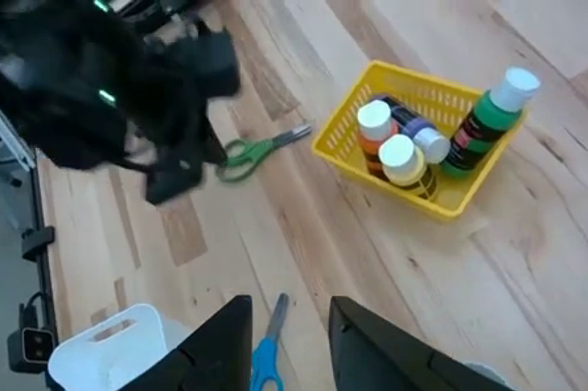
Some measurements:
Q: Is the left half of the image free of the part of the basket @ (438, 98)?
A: yes
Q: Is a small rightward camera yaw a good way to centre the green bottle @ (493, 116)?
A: yes
